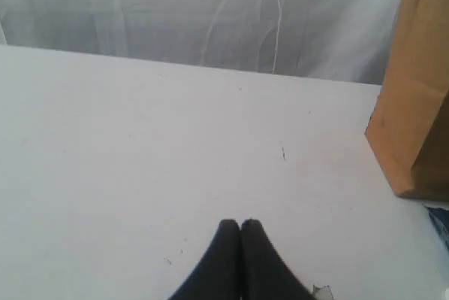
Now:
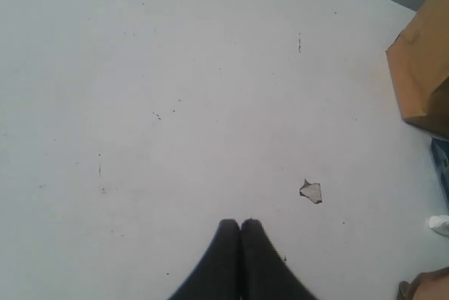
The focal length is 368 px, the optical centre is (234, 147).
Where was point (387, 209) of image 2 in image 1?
[400, 293]
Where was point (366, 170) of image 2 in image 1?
[372, 257]
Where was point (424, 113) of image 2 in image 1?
[412, 187]
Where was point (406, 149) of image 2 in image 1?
[406, 224]
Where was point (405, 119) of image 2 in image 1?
[398, 194]
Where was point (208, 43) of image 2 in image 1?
[203, 176]
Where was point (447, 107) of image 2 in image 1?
[429, 176]
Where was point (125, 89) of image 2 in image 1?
[139, 243]
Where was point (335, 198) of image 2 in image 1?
[348, 295]
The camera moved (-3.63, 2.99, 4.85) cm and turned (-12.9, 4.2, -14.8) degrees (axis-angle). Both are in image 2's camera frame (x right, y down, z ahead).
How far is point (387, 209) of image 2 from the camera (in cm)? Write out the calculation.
In image 1: (400, 293)
Lens distortion: small
Corrected for the turn = (400, 293) rotated by (12.9, -4.2, 14.8) degrees = (330, 232)
Parallax in x = 330 - 387 = -57 px
Pixels from centre = 330 - 234 = 96 px
Depth = (focal length · move right - pixels from centre · move ahead) / parallax = (368 · (-3.63) - 96 · 4.85) / (-57) = (-1335.84 - 465.6) / (-57) = -1801.44 / (-57) = 31.6 cm
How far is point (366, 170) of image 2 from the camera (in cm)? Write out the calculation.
In image 1: (372, 257)
Lens distortion: small
Corrected for the turn = (372, 257) rotated by (12.9, -4.2, 14.8) degrees = (316, 196)
Parallax in x = 316 - 366 = -50 px
Pixels from centre = 316 - 234 = 82 px
Depth = (focal length · move right - pixels from centre · move ahead) / parallax = (368 · (-3.63) - 82 · 4.85) / (-50) = (-1335.84 - 397.7) / (-50) = -1733.54 / (-50) = 34.7 cm
